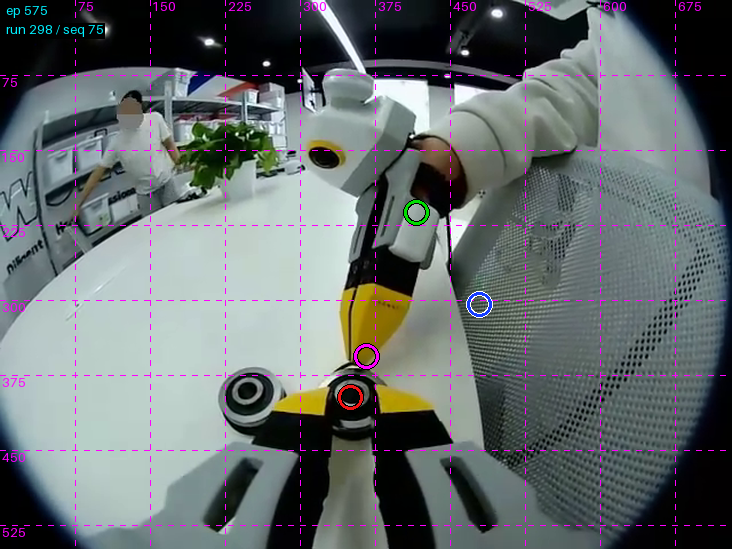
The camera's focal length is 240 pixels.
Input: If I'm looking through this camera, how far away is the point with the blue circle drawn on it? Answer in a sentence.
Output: The depth of the point with the blue circle drawn on it is 23.5 cm.
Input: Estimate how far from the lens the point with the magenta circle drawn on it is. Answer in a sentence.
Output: The point with the magenta circle drawn on it lies at roughly 13.4 cm from the camera.
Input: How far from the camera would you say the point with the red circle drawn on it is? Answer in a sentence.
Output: From where the picture was taken, the point with the red circle drawn on it is about 12.1 cm away.
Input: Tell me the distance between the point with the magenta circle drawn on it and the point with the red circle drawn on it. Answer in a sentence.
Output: Measured in 3D, the distance from the point with the magenta circle drawn on it to the point with the red circle drawn on it is 2.6 cm.
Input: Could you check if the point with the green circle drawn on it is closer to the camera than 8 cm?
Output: no
